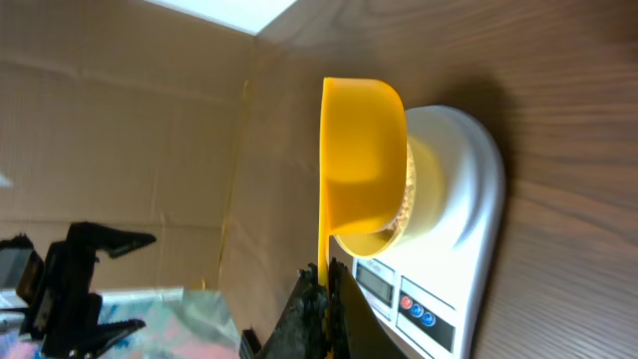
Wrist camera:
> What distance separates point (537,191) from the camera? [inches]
9.2
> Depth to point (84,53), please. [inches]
31.7
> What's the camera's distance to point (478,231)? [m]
0.246
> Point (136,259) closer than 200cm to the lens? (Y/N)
Y.
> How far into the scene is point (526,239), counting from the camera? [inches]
9.3
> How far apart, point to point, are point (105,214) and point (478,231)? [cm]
95.2
